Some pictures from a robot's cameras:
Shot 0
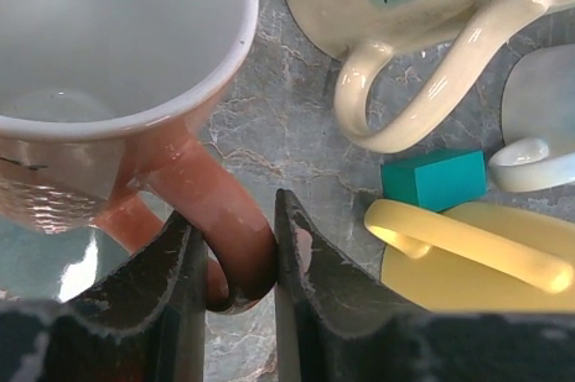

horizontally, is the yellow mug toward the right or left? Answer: Right
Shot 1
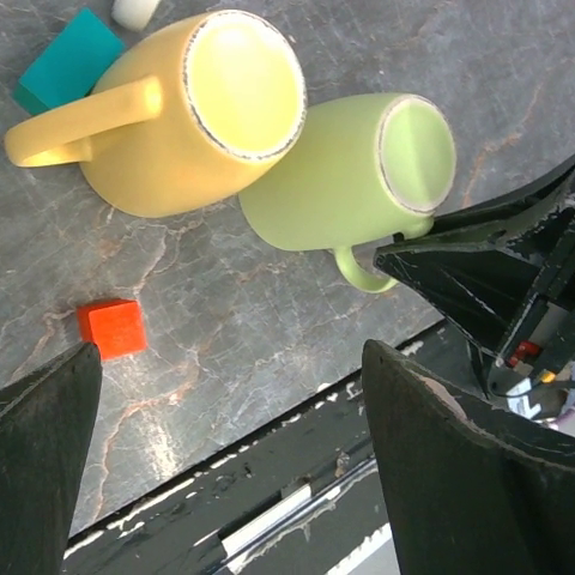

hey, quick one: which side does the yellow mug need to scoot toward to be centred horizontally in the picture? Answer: Right
